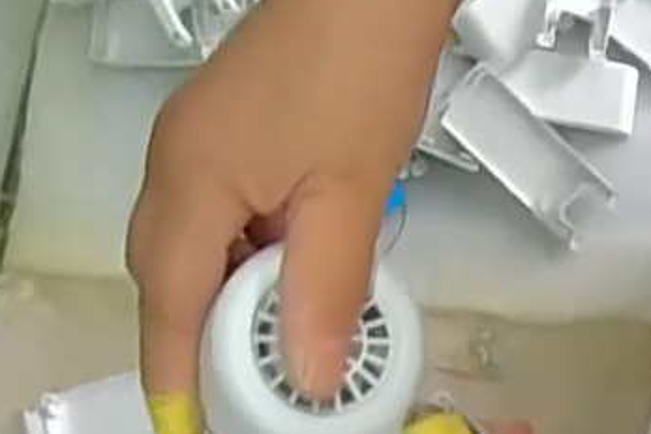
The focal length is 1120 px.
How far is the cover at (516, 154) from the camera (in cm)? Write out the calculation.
Opposite edges: (452, 90), (591, 217)
True size ≈ 10.1 cm
Size in pixels = √((591 - 452)² + (217 - 90)²) = 188 px
Distance = focal length × true size / size in pixels = 1120 × 10.1 / 188 = 60.2 cm
